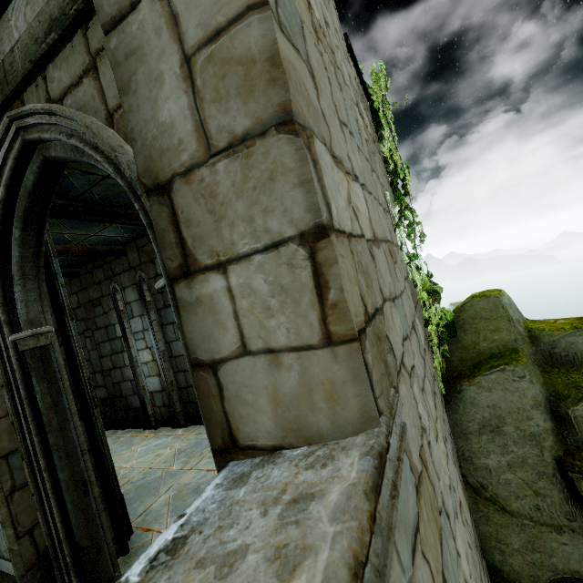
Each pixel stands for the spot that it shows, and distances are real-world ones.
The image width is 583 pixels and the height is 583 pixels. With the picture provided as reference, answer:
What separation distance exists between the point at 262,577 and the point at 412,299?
9.42 ft

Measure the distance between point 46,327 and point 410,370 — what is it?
302 cm

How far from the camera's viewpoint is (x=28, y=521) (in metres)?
2.69

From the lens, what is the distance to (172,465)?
485 centimetres

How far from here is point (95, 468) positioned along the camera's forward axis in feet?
10.7

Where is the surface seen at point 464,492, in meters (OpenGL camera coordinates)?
(1.78, -2.07, -3.01)

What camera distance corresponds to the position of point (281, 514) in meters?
0.71

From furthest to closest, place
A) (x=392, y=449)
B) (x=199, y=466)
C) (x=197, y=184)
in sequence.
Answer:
(x=199, y=466) → (x=197, y=184) → (x=392, y=449)

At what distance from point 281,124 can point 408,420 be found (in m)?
1.31

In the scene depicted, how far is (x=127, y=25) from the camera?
1119mm

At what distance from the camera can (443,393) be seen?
3537mm

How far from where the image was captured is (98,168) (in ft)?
11.3

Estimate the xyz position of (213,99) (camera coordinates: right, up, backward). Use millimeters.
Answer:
(-269, 662, -1007)

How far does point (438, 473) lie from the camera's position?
1.68 metres

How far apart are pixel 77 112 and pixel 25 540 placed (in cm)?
362

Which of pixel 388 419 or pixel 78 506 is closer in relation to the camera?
pixel 388 419

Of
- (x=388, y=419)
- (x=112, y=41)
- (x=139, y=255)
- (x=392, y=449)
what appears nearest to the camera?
(x=392, y=449)

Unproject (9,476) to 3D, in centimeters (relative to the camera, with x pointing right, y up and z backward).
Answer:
(-257, -169, -265)

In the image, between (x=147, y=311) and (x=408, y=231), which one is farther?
(x=147, y=311)

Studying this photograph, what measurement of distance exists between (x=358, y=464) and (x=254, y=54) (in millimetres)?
1250

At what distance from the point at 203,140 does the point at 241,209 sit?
304mm

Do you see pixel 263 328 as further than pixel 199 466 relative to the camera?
No

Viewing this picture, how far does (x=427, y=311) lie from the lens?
3.57 m
